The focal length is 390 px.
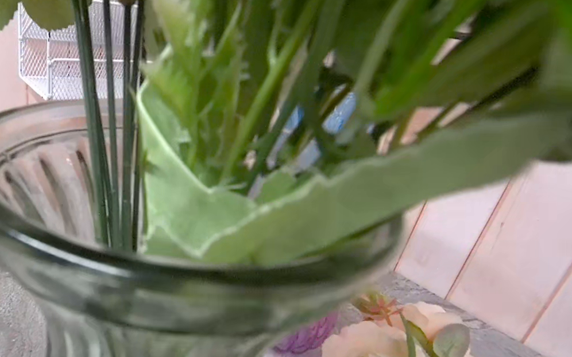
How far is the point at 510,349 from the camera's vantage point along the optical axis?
46.2 cm

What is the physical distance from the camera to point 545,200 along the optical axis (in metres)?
0.504

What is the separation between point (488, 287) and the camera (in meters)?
0.533

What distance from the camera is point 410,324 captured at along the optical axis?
1.126ft

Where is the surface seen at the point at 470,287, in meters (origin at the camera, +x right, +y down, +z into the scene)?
(0.205, 0.124, 0.542)

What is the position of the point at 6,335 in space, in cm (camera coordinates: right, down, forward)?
(-22.4, 12.0, 25.5)

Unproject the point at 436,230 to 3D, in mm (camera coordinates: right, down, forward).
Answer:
(174, 64, 562)

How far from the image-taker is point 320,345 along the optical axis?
0.370 meters

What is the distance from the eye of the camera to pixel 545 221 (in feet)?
1.655

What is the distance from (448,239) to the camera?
0.555 meters

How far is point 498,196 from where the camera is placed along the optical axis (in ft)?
1.720

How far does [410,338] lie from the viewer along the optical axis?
31.0 centimetres
